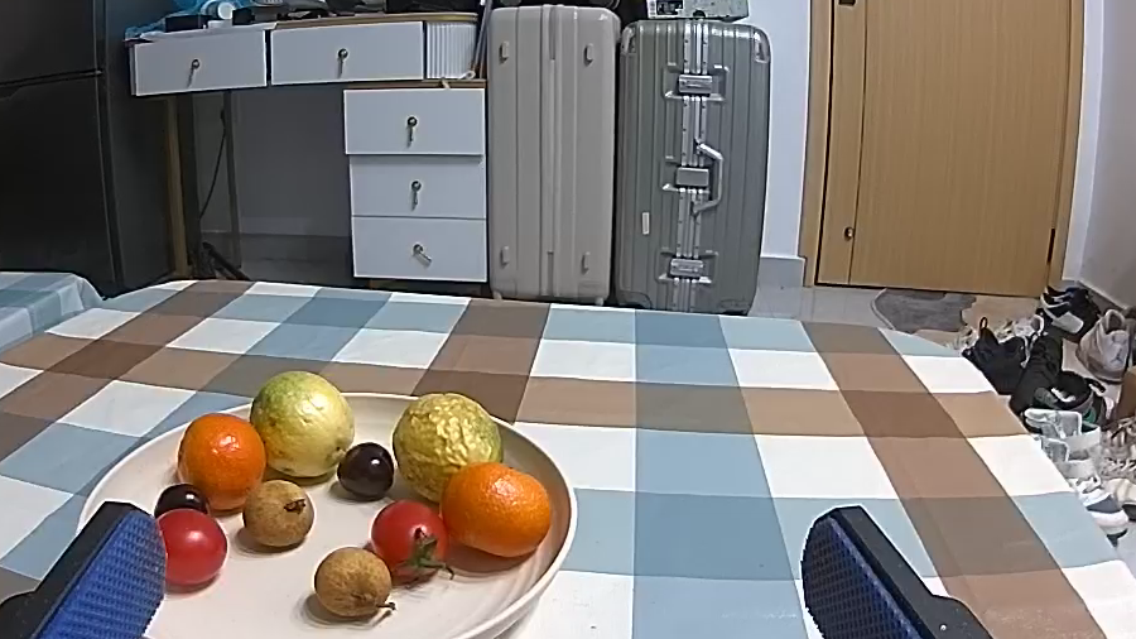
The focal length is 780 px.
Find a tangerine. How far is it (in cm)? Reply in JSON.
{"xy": [494, 507], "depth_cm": 28.2}
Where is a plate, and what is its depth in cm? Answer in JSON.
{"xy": [255, 627], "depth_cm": 25.2}
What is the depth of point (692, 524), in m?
0.324
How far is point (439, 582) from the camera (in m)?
0.281
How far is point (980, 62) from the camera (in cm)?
196.5
